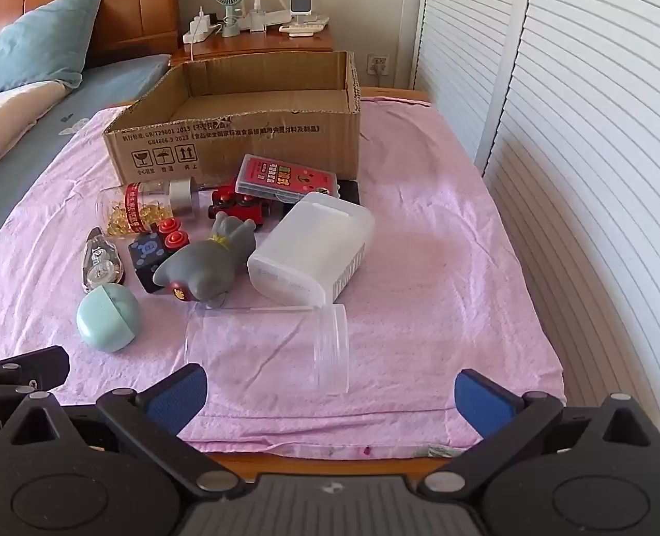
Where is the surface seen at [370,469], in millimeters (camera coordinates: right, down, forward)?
(23, 113, 195)

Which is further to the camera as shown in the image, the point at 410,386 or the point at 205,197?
the point at 205,197

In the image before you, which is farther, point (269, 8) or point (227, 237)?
point (269, 8)

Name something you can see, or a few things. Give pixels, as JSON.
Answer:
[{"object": "clear plastic cup", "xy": [268, 345]}]

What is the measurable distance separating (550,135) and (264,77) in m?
0.448

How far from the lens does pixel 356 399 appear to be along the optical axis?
0.226m

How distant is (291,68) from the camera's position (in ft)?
1.656

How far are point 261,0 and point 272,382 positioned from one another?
4.542 ft

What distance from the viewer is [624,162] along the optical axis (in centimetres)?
35.3

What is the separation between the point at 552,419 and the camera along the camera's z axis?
0.070 meters

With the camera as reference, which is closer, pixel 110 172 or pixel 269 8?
pixel 110 172

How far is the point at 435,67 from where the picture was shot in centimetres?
110.7

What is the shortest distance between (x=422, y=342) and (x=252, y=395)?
118 millimetres

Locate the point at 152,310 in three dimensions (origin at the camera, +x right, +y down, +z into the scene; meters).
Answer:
(-0.135, 0.032, 0.271)

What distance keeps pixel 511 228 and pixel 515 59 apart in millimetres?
321

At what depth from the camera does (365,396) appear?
227 mm

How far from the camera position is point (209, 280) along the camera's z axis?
0.242 metres

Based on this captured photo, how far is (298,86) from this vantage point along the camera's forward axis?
52.7 centimetres
